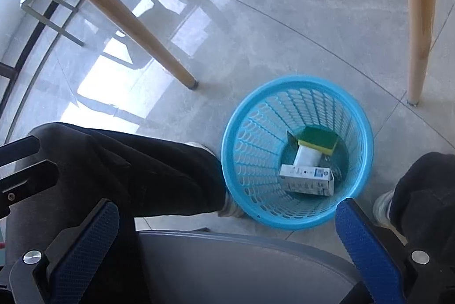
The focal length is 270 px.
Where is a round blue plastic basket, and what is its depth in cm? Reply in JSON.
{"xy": [291, 103], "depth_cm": 55.9}
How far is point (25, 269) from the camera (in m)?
0.056
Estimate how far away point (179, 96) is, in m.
0.911
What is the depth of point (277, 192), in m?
0.622
